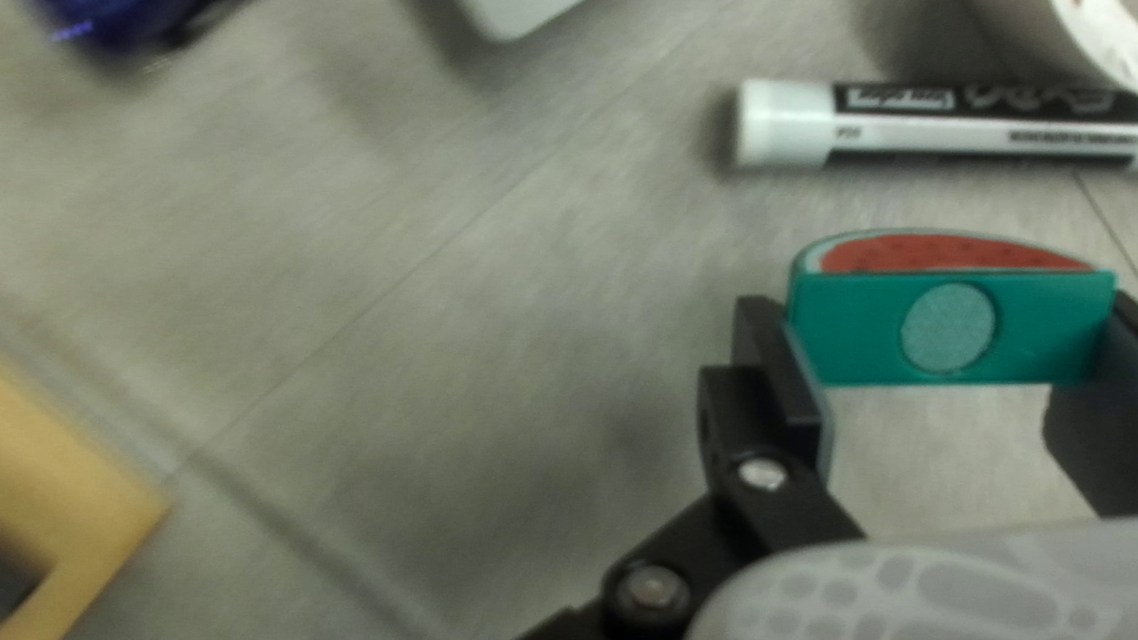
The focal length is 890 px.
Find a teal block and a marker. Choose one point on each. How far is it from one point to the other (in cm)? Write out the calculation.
Teal block: at (977, 326), depth ≈ 14.3 cm
Marker: at (813, 123), depth ≈ 16.7 cm
Offset across the image ≈ 4.4 cm
Depth offset = 16.7 − 14.3 = 2.4 cm
Straight-line distance = √(offset across the image² + depth offset²) = √(4.4² + 2.4²) = 5.0 cm
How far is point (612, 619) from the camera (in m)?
0.099
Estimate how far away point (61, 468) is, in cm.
21.2
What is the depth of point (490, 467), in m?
0.215
